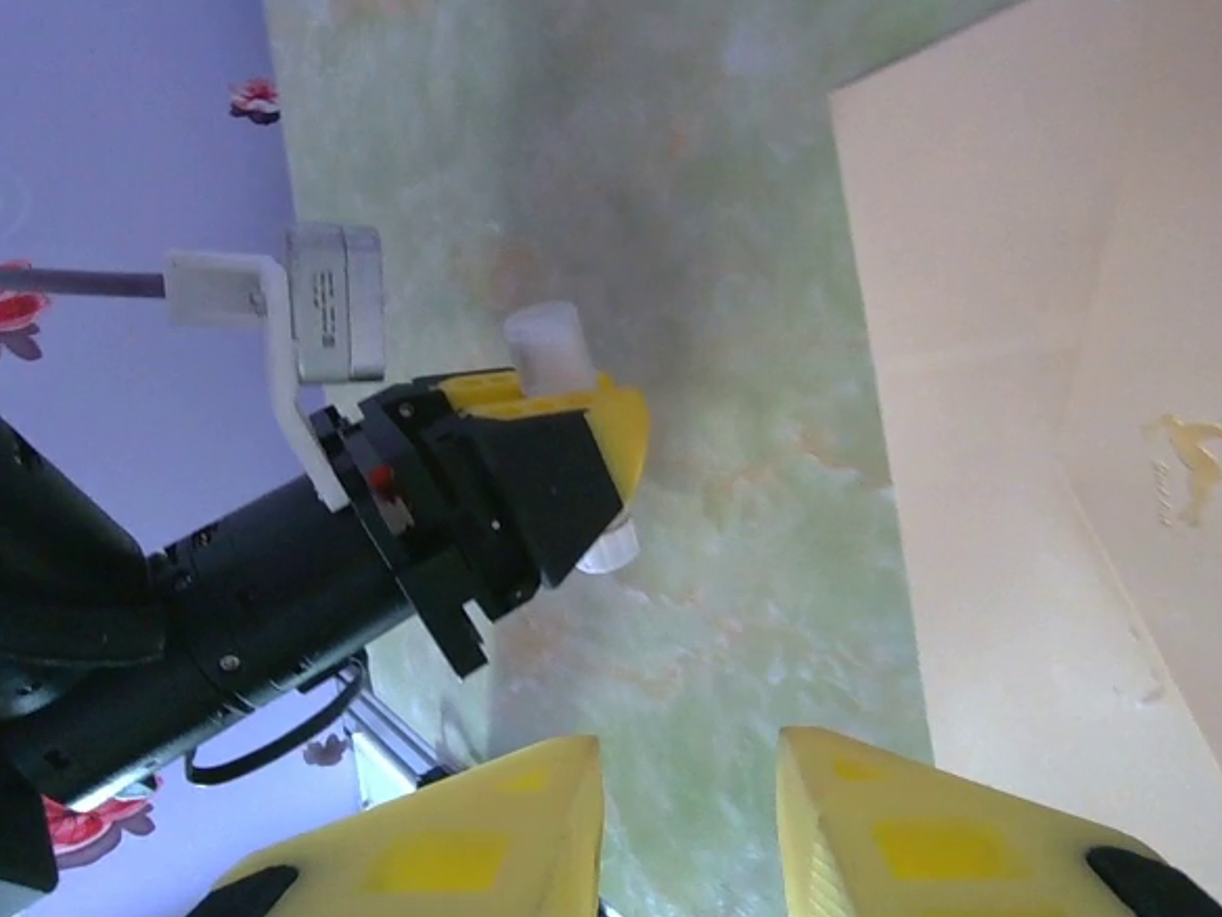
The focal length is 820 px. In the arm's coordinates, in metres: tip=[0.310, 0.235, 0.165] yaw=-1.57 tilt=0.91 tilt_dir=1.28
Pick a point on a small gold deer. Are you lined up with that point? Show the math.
Small gold deer: at (1185, 436)
Spot straight below the gripper: (1188, 514)
Gap right in the image ≈ -0.002 m
Gap up in the image ≈ 0.017 m
Image right, in the arm's axes = (cos(yaw), sin(yaw)) = (cos(-1.57), sin(-1.57)) = (0.001, -1.000)
Image up, in the arm's axes = (-sin(yaw), cos(yaw)) = (1.000, 0.001)
Move = gap right · image right + gap up · image up = -0.002 · (0.001, -1.000) + 0.017 · (1.000, 0.001) = (0.017, 0.002) m
Target = tip + move = (0.310, 0.235) + (0.017, 0.002) = (0.327, 0.237) m
Length of the move = √(0.017² + 0.002²) = 0.017 m
Lined up (within 0.02 m)? 0.017 < 0.02, so yes
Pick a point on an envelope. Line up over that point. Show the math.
Envelope: at (1089, 176)
Spot straight below the gripper: (1188, 514)
Gap right in the image ≈ -0.027 m
Gap up in the image ≈ 0.075 m
Image right, in the arm's axes = (cos(yaw), sin(yaw)) = (cos(-1.57), sin(-1.57)) = (0.001, -1.000)
Image up, in the arm's axes = (-sin(yaw), cos(yaw)) = (1.000, 0.001)
Move = gap right · image right + gap up · image up = -0.027 · (0.001, -1.000) + 0.075 · (1.000, 0.001) = (0.075, 0.027) m
Target = tip + move = (0.310, 0.235) + (0.075, 0.027) = (0.385, 0.262) m
Length of the move = √(0.075² + 0.027²) = 0.080 m
Already lined up (within 0.02 m)? 0.080 ≥ 0.02, so no
